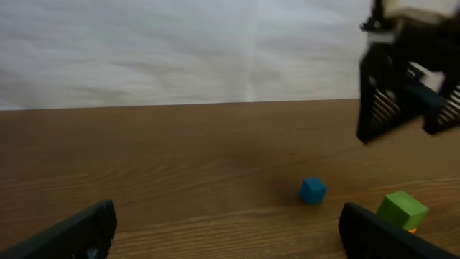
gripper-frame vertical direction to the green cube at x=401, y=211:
Down.
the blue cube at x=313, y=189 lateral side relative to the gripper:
Right.
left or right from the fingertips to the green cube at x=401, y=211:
Right.
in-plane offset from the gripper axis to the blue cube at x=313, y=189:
4.6 inches to the right / 6.1 inches down.
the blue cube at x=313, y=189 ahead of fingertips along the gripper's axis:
7.9 inches.
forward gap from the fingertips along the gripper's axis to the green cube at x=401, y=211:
4.0 inches.
